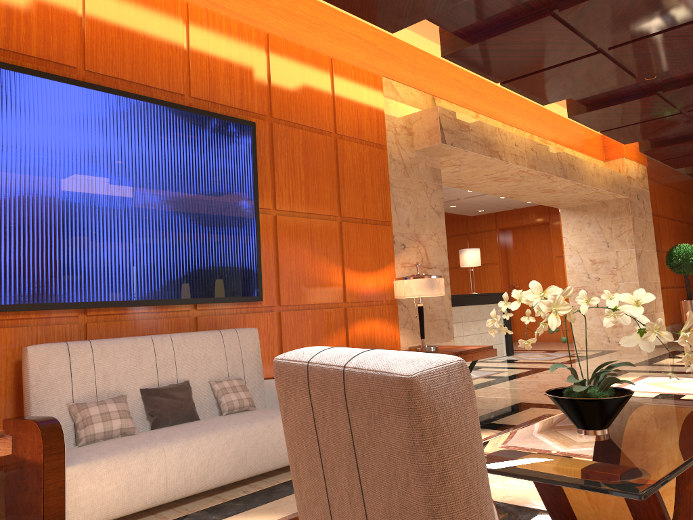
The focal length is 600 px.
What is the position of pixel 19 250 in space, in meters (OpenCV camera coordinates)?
(-1.88, 0.08, 3.45)

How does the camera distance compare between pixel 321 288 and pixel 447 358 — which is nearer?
pixel 447 358

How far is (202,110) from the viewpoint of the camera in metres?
4.52

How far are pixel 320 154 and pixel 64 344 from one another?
9.36ft

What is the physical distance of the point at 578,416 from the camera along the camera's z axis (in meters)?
2.33

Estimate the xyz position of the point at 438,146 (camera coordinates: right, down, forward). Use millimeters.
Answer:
(1007, -981, 6586)

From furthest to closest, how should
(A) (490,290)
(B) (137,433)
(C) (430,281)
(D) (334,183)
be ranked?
1. (A) (490,290)
2. (D) (334,183)
3. (C) (430,281)
4. (B) (137,433)

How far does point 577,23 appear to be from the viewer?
5004mm

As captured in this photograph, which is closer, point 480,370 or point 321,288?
point 321,288

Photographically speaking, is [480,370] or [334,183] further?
[480,370]

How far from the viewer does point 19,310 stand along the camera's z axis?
3409 millimetres

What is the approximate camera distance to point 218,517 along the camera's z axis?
123 inches

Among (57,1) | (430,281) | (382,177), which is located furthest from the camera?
(382,177)

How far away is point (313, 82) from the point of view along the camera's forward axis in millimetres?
5543

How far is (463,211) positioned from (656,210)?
4.42 metres

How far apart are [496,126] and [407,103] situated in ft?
6.74

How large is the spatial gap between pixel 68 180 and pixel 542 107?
25.1 ft

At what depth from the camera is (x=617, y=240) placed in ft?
36.3

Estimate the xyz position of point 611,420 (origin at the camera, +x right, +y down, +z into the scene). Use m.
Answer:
(1.03, 0.71, 2.33)

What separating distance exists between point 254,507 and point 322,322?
2149 mm

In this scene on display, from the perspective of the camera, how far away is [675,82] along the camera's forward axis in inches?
269

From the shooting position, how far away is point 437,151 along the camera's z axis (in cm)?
679

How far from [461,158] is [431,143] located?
79 cm
